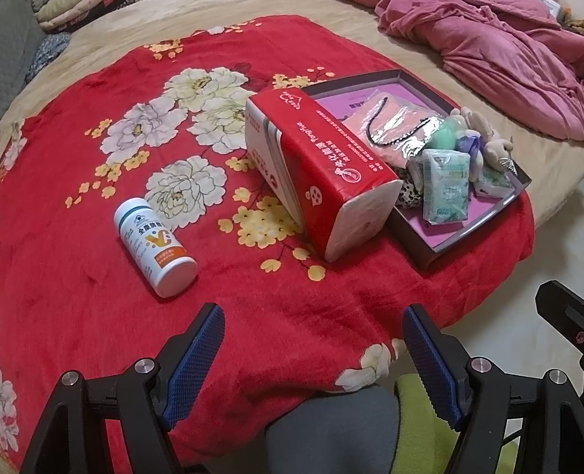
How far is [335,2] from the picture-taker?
2.573 feet

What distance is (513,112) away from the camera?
0.412m

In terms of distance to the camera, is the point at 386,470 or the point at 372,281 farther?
the point at 372,281

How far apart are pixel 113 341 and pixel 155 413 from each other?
218 millimetres

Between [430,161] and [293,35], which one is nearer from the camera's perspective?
[430,161]

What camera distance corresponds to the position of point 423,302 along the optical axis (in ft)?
0.829

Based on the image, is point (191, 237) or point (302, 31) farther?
point (302, 31)

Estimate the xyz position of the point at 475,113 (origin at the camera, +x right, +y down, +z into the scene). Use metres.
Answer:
(0.237, -0.162, 0.293)

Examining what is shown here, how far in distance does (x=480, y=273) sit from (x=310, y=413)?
0.237 m

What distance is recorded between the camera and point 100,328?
23.4 cm

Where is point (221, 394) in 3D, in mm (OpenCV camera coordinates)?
(-58, 124, 197)

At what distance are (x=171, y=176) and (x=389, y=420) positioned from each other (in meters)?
0.356

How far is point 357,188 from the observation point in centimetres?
21.7

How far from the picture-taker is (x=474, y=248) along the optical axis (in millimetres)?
281

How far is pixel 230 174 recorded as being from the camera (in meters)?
0.336

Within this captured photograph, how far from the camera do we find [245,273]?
27.2 cm

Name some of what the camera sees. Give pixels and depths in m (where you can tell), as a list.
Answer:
- red floral blanket [66, 238]
- purple floor [432, 235]
- red tissue brick [321, 173]: 0.226 m
- white bottle [154, 247]: 0.246 m

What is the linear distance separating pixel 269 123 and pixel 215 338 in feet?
0.705
